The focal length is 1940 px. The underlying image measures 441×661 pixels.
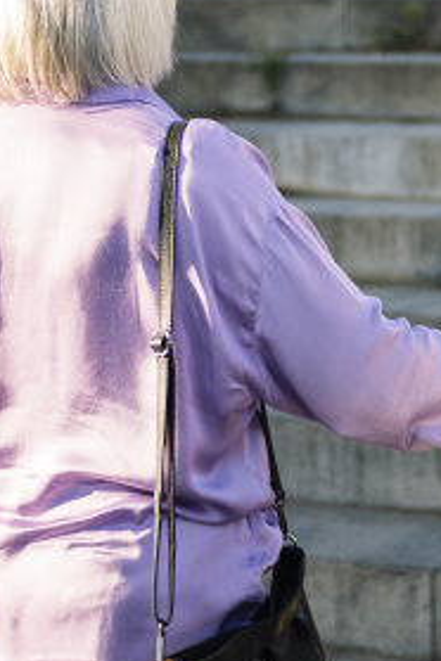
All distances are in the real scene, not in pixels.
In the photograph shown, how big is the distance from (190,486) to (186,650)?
0.19 m

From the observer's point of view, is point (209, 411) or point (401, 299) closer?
point (209, 411)

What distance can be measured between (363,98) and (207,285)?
442cm

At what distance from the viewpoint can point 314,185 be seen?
6153mm

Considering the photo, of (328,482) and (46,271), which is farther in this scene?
(328,482)

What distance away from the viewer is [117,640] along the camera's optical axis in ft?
7.44

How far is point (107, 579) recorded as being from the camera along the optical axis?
225cm

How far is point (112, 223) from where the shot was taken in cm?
223

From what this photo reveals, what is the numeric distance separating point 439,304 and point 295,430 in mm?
663

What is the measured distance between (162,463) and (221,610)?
215mm

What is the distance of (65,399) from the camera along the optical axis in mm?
2265

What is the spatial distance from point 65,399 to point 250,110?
455 cm

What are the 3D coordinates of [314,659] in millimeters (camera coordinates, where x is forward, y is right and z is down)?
(2411, 115, 404)

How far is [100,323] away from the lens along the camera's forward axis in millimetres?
2250

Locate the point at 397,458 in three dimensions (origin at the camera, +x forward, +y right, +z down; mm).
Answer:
(4519, 410, 296)

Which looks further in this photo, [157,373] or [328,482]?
[328,482]

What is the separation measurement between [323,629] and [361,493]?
19.5 inches

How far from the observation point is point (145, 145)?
2242 millimetres

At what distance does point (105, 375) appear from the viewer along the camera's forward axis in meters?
2.26

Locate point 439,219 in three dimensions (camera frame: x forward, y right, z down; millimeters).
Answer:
(5387, 611, -310)

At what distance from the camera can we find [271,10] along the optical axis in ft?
23.3
